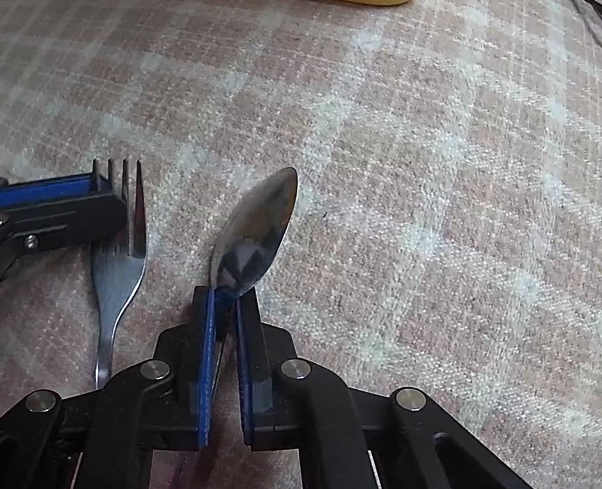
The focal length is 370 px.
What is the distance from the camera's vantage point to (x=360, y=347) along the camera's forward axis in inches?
4.78

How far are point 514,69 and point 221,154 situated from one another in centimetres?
13.8

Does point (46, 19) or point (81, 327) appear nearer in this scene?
point (81, 327)

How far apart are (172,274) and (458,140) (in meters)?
0.121

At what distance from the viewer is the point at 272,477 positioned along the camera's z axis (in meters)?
0.114

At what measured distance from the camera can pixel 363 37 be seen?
0.477 feet

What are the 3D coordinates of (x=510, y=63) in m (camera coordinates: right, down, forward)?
(0.100, -0.076, 0.136)

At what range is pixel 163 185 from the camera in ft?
0.464

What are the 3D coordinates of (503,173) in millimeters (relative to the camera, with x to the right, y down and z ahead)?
(80, -24, 127)

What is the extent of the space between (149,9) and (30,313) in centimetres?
17.7

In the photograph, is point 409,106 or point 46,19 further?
point 46,19

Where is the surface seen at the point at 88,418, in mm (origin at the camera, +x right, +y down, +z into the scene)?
(-42, 38, 63)

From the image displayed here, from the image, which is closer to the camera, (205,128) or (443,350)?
(443,350)

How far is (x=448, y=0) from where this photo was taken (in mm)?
146

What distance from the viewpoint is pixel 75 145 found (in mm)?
152

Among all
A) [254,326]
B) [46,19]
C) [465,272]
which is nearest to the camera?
[254,326]

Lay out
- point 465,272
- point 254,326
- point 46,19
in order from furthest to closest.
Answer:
point 46,19
point 465,272
point 254,326

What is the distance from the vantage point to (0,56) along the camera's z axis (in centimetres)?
18.0

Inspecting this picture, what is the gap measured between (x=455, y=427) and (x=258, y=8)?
18.5 cm

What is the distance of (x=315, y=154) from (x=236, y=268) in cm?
5.3

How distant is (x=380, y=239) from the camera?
12.8cm

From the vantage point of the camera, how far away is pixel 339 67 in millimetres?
143

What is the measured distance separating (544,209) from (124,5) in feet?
0.801
